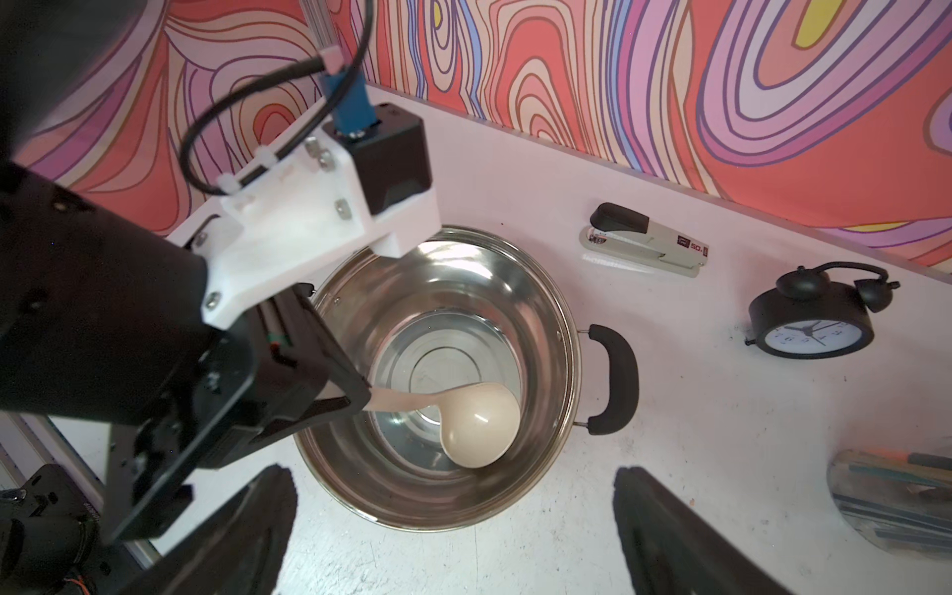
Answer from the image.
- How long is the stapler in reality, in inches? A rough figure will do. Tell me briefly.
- Along its longest axis, the stapler measures 6 in.
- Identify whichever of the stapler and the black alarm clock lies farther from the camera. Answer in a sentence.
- Comparing how far the stapler and the black alarm clock are from the camera, the farther is the stapler.
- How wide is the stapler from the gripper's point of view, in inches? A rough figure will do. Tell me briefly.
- The stapler is roughly 2 in across.
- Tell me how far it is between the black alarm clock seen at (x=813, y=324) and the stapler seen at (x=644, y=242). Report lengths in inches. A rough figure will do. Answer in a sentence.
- The distance from the black alarm clock to the stapler is 7 in.
